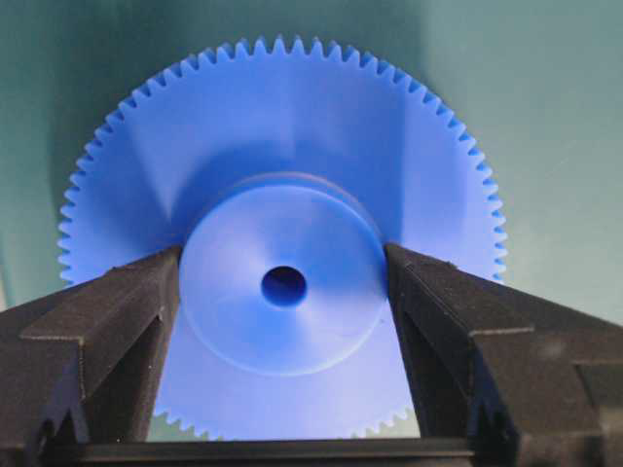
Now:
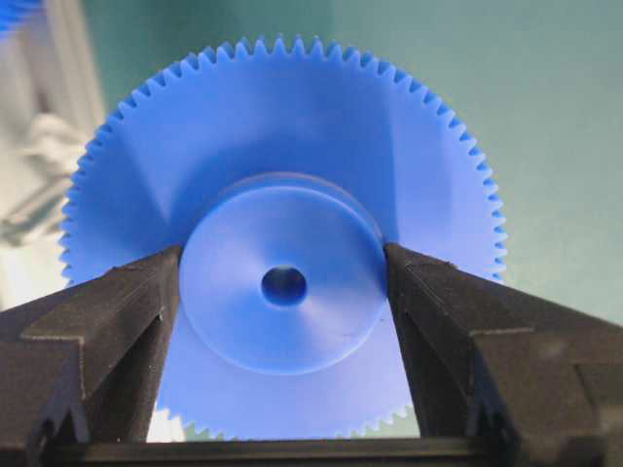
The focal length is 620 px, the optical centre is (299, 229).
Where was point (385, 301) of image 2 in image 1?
moved
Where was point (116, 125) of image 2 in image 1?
moved
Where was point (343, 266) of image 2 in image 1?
moved
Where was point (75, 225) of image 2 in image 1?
moved
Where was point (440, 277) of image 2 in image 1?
on the gripper
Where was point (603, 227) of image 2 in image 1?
out of view
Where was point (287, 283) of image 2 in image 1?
moved
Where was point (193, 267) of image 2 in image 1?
moved
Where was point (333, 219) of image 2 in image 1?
moved
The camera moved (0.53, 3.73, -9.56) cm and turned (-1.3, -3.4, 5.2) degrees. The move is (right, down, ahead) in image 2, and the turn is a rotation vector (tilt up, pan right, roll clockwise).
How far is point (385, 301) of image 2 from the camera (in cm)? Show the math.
Same point in image 1: it moved, so can't triangulate
Estimated depth: about 16.0 cm
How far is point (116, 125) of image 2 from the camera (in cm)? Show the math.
Same point in image 1: it moved, so can't triangulate
Estimated depth: about 15.9 cm
